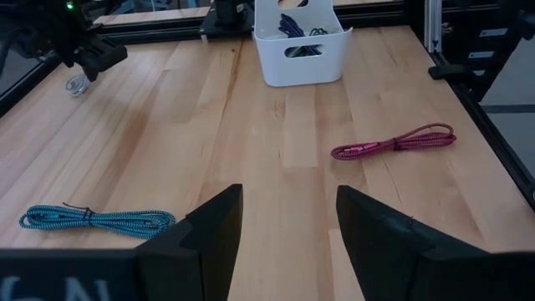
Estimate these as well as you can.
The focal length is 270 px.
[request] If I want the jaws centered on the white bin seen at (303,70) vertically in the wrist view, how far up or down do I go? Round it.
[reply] up 3 cm
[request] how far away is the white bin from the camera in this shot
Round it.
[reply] ~41 cm
